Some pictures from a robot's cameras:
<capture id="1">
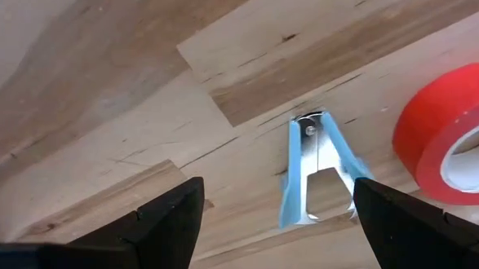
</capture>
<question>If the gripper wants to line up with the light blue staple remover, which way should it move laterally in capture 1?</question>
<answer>right</answer>
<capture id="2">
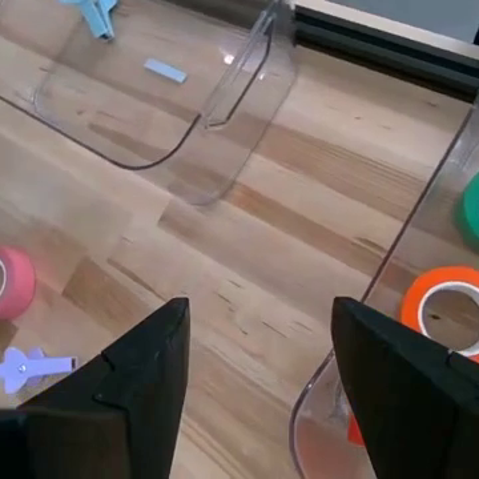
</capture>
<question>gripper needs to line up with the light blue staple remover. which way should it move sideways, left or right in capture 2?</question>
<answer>left</answer>
